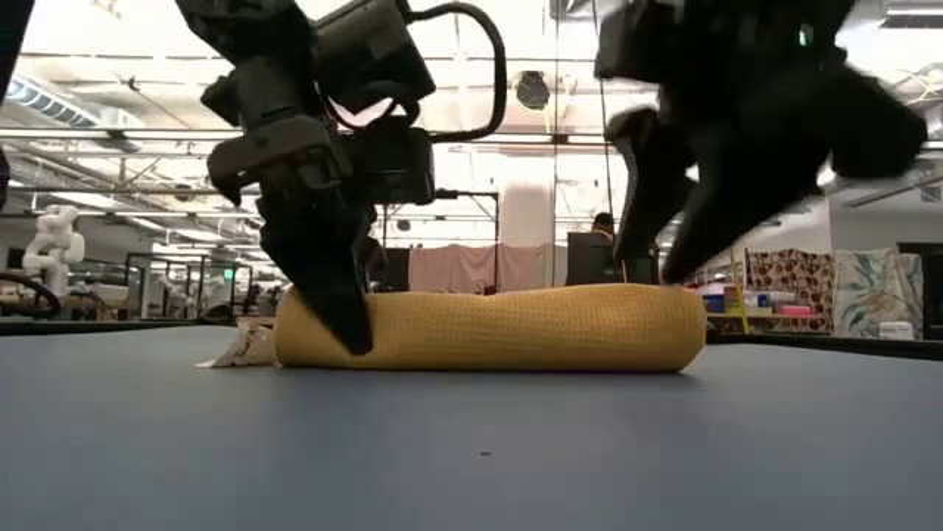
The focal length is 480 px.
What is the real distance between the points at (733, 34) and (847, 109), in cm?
8.0
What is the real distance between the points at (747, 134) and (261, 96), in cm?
27.1
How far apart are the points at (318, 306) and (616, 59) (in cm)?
20.1
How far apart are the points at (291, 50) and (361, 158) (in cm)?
10.2
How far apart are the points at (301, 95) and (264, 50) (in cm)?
5.8
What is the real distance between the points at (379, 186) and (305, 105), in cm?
7.0
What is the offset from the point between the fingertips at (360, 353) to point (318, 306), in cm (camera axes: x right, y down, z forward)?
-2.1, -2.8, -0.8
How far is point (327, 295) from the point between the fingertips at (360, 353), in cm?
3.8
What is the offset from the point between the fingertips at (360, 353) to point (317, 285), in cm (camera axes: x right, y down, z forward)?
-2.3, -3.9, -0.6
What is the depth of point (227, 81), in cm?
32.1
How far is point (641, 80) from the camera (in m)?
0.278
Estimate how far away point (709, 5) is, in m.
0.212
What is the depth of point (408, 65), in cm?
30.7
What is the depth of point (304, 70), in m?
0.327
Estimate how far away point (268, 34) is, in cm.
32.8
